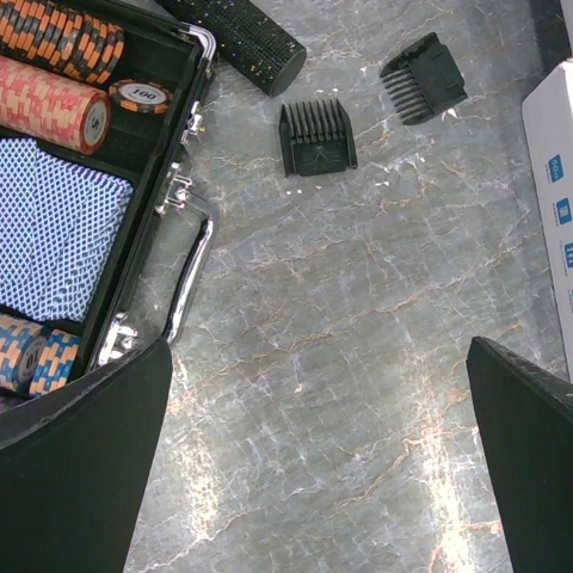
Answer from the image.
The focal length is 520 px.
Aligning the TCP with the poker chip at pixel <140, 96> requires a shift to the left.
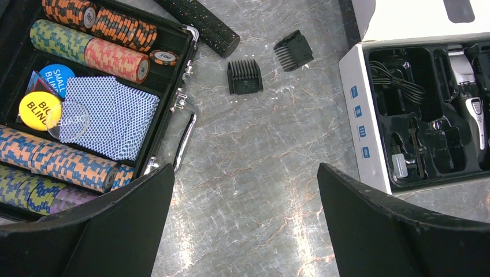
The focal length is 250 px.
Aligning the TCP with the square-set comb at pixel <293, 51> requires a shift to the right.
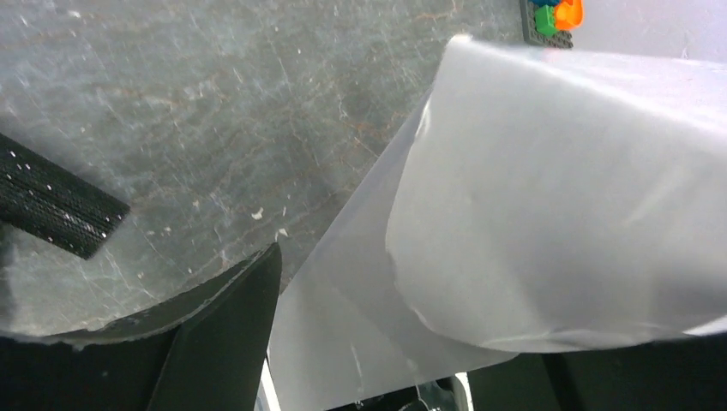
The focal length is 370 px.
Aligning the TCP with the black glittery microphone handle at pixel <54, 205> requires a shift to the left.
